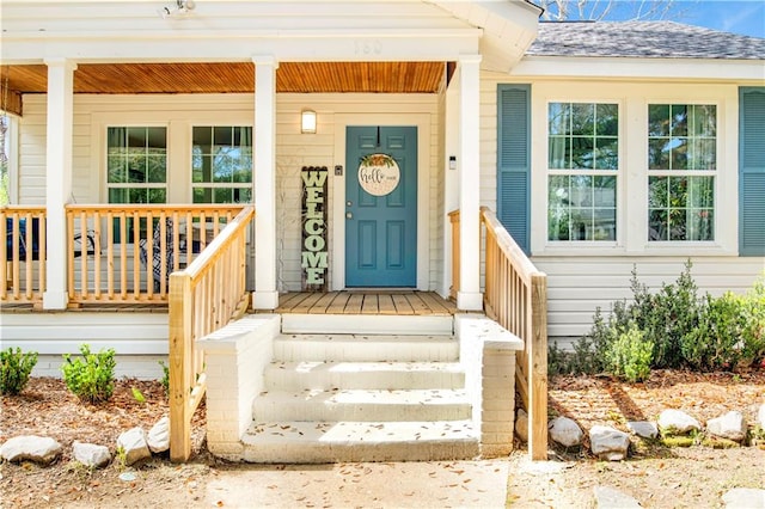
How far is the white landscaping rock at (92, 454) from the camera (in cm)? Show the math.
Endpoints: (72, 452), (111, 459)
Physical size ≈ 23.3 cm
Size in pixels = √((111 - 72)² + (459 - 452)²) = 40 px
Focal length ≈ 540 px
Depth = focal length × physical size / size in pixels = 540 × 23.3 / 40 = 314.6 cm
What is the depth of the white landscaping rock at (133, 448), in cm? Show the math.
Endpoints: (117, 450), (146, 437)
Physical size ≈ 19.2 cm
Size in pixels = √((146 - 117)² + (450 - 437)²) = 32 px
Depth = focal length × physical size / size in pixels = 540 × 19.2 / 32 = 324.0 cm
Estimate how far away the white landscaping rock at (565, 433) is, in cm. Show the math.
Endpoints: (548, 432), (583, 432)
Physical size ≈ 21.5 cm
Size in pixels = 583 - 548 = 35 px
Depth = focal length × physical size / size in pixels = 540 × 21.5 / 35 = 331.7 cm
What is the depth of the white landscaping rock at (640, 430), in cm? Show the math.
Endpoints: (627, 427), (658, 430)
Physical size ≈ 20.3 cm
Size in pixels = √((658 - 627)² + (430 - 427)²) = 31 px
Depth = focal length × physical size / size in pixels = 540 × 20.3 / 31 = 353.6 cm
